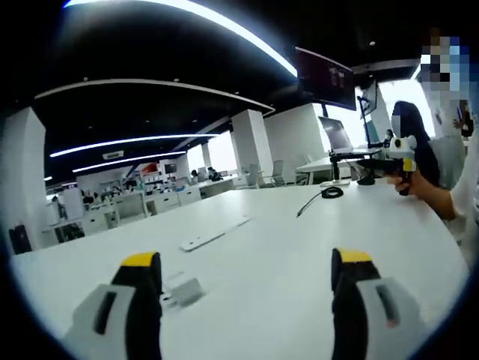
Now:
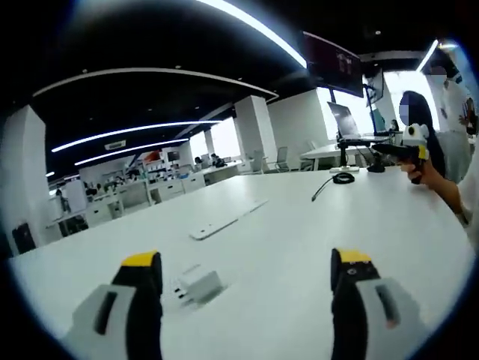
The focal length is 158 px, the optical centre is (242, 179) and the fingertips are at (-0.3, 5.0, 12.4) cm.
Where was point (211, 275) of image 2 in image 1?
[192, 282]
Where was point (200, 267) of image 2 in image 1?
[184, 274]
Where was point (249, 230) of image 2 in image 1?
[236, 243]
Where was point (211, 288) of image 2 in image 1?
[192, 293]
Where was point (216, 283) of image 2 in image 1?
[197, 290]
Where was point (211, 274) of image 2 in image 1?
[192, 280]
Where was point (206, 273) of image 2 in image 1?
[187, 280]
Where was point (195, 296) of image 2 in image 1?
[178, 300]
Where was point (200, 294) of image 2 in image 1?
[183, 298]
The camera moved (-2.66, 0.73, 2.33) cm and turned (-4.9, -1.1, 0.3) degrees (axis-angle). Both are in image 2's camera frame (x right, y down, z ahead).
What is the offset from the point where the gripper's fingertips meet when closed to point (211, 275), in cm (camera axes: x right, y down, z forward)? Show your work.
In image 1: (192, 282)
Lens distortion: too large to triangulate
Depth by eye ≈ 17.2 cm
Right of the camera ≈ -4.0 cm
Down from the camera ≈ 12.3 cm
From the fingertips = (right, down, depth) - fingertips = (-4.0, 12.3, 17.2) - (-0.3, 5.0, 12.4) = (-3.7, 7.3, 4.8) cm
Is that point where the fingertips would close? no
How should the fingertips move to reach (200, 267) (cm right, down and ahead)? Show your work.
In image 1: (184, 274)
Lens distortion: too large to triangulate
Depth by eye ≈ 18.6 cm
Right of the camera ≈ -5.7 cm
Down from the camera ≈ 11.9 cm
From the fingertips = (right, down, depth) - fingertips = (-5.7, 11.9, 18.6) - (-0.3, 5.0, 12.4) = (-5.4, 6.9, 6.2) cm
Is that point where the fingertips would close? no
